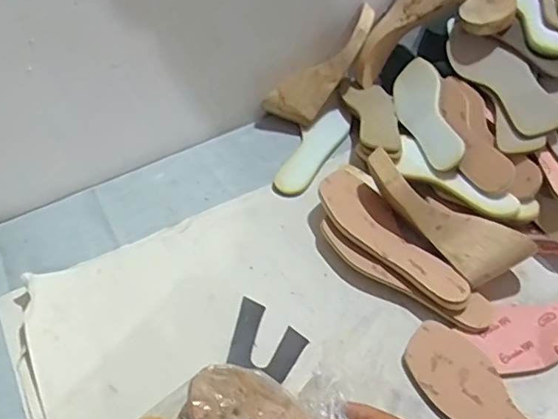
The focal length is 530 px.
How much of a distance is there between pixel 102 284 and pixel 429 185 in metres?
0.460

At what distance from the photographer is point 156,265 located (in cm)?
69.6

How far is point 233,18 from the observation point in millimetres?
761

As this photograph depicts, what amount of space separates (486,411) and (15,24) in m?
0.669

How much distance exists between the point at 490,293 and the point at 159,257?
0.426m

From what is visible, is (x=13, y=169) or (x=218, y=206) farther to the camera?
(x=218, y=206)

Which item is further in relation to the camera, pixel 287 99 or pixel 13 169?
pixel 287 99

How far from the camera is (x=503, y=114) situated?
735mm

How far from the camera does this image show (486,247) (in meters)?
0.645

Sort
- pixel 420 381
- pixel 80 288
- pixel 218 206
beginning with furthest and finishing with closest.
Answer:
pixel 218 206 > pixel 80 288 > pixel 420 381

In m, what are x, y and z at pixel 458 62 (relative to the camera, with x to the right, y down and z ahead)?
(0.269, -0.221, 0.803)

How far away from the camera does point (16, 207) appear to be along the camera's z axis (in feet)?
2.338

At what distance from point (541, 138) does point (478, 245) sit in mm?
166

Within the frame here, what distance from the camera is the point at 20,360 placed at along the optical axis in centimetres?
60.3

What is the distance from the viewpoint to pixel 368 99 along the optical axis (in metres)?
0.866

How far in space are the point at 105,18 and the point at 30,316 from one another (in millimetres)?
368

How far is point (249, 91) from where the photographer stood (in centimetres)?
82.9

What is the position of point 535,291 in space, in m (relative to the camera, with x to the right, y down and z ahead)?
(0.324, 0.103, 0.680)

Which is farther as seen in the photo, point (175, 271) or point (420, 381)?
point (175, 271)

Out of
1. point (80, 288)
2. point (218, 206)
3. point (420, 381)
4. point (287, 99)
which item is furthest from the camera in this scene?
point (287, 99)

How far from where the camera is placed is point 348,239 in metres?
0.688

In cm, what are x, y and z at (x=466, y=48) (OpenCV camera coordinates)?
(27.8, -24.0, 79.7)

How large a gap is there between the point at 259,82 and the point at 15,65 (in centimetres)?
35.2
